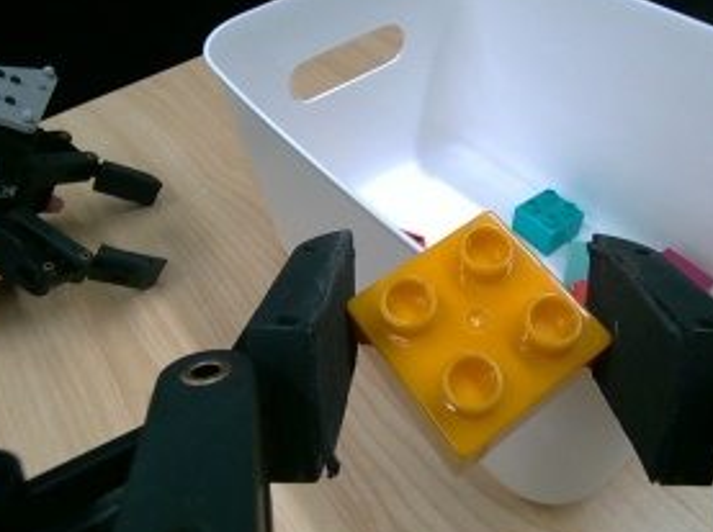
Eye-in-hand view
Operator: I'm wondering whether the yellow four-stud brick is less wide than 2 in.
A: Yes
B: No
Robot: A
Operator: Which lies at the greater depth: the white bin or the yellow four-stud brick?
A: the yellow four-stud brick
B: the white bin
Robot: B
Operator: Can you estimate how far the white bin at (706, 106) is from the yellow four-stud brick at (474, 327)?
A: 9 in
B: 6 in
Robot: A
